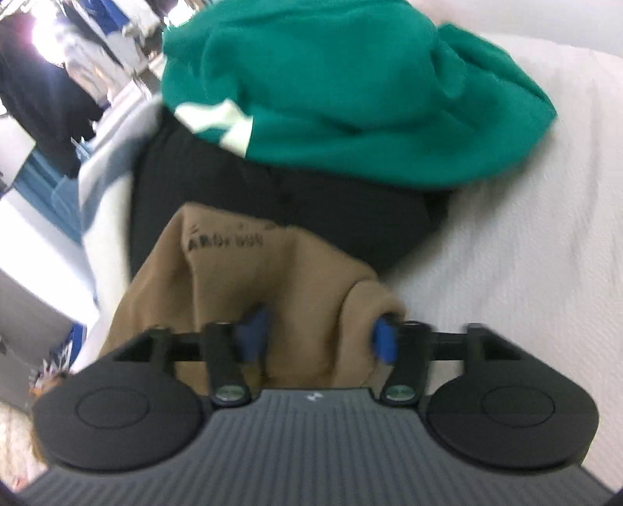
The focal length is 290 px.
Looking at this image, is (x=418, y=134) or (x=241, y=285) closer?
(x=241, y=285)

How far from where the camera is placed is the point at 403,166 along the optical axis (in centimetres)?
16.3

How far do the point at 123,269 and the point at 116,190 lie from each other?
7.4cm

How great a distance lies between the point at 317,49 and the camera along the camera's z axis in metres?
0.155

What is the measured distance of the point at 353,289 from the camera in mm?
130

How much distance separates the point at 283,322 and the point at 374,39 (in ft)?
0.558

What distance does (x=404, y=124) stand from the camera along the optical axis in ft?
0.527

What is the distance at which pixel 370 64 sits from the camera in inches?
5.80

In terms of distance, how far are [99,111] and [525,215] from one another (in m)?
1.428

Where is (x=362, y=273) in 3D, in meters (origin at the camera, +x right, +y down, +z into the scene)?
(0.022, 0.016, 0.135)

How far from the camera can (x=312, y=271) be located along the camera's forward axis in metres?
0.133

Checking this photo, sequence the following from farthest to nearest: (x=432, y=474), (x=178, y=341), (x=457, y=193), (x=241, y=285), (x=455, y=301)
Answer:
(x=457, y=193)
(x=455, y=301)
(x=241, y=285)
(x=178, y=341)
(x=432, y=474)

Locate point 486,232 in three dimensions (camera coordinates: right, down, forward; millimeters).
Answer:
(133, -6, 197)

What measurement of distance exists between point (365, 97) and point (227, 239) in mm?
111

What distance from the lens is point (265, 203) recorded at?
0.175 m

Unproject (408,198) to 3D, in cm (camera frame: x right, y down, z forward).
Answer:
(5.7, -2.6, 17.1)

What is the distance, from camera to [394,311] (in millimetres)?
121

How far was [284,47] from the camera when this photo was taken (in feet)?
0.527

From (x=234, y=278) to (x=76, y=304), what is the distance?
5.184 ft

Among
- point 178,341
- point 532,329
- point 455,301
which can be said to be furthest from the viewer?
point 455,301

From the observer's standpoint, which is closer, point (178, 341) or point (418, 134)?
point (178, 341)

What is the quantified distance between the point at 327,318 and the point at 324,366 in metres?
0.023

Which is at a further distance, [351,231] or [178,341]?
[351,231]
